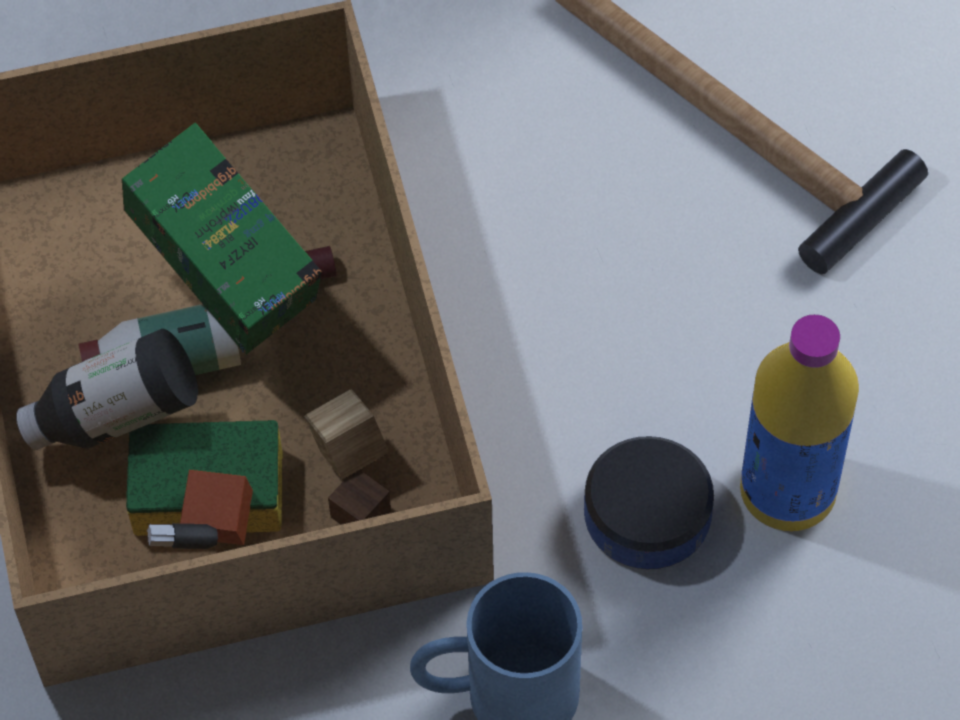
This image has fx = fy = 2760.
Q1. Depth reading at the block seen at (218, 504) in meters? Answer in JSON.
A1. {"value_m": 1.8}

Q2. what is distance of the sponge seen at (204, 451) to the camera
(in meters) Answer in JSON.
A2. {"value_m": 1.8}

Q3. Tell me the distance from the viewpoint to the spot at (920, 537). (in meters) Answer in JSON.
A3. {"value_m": 1.8}

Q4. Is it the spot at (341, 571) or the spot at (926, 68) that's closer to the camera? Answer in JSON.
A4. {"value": "spot at (341, 571)"}

